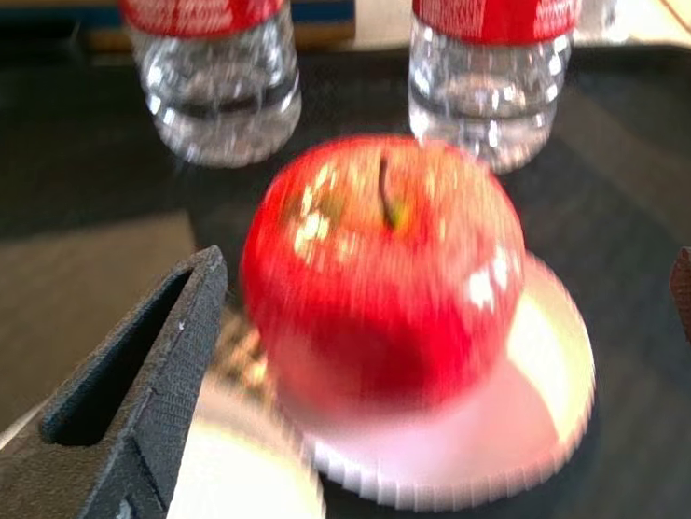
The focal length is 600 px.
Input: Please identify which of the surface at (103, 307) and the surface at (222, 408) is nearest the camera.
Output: The surface at (222, 408)
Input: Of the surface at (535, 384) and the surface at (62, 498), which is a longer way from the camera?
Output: The surface at (535, 384)
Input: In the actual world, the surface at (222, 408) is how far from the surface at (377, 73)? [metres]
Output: 0.209 metres
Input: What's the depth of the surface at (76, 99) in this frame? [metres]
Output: 0.324 metres
